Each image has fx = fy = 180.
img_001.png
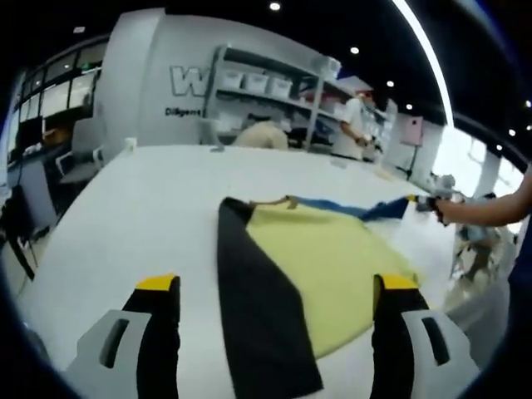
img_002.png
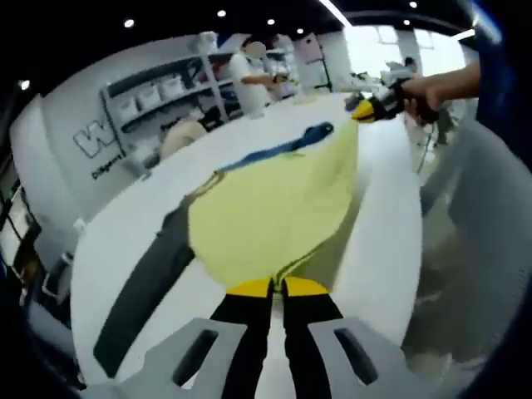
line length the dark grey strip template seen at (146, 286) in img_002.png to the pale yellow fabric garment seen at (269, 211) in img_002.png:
0.263m
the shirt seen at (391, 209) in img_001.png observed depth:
0.523m
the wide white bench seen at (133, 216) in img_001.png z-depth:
0.293m
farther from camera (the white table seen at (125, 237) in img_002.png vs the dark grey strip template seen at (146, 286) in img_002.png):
the white table
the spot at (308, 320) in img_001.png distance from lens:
0.184m
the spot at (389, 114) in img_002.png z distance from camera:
0.263m
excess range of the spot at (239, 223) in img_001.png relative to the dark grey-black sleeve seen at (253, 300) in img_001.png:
0.136m
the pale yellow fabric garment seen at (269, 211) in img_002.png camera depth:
0.305m
